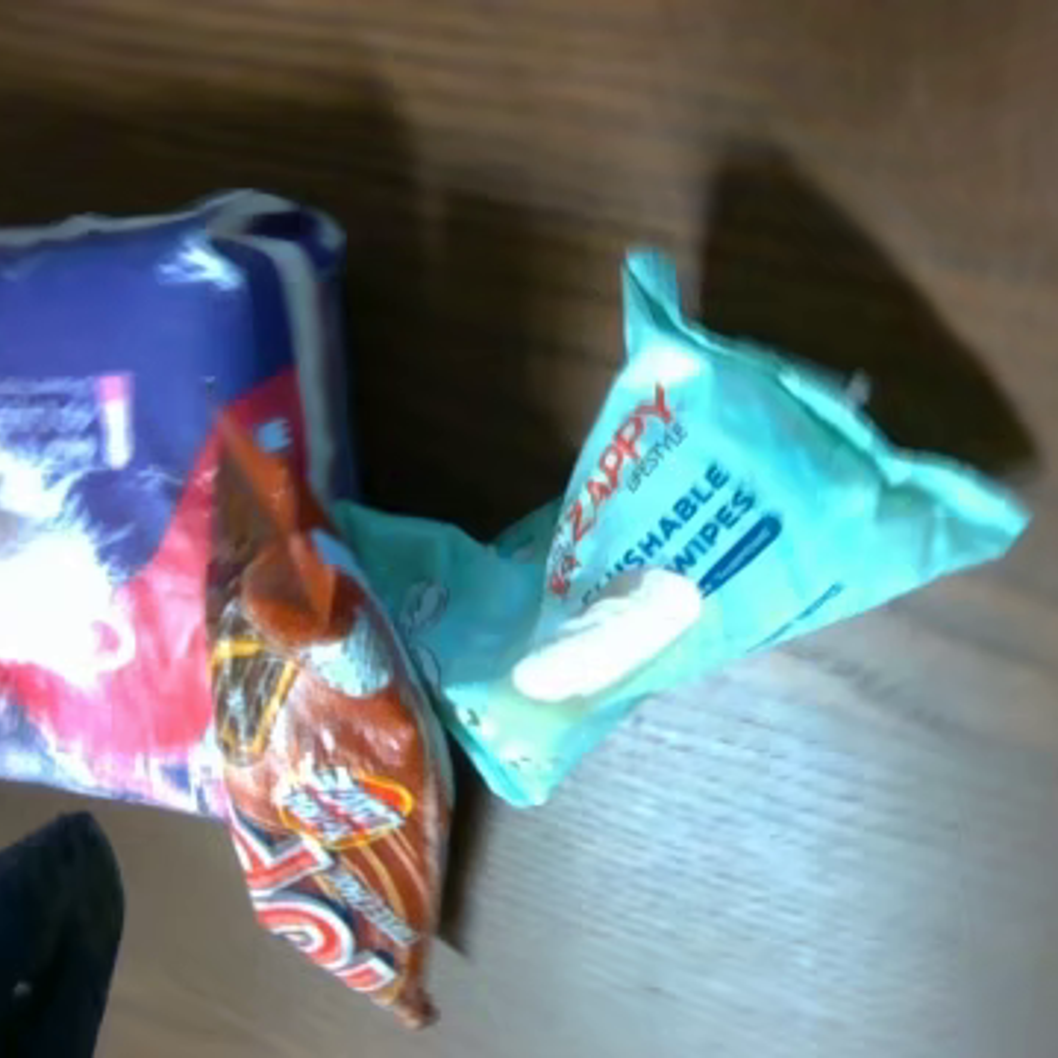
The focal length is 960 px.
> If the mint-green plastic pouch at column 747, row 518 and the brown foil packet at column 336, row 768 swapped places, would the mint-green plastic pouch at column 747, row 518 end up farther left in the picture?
yes
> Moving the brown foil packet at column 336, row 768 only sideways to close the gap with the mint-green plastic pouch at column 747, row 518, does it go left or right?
right
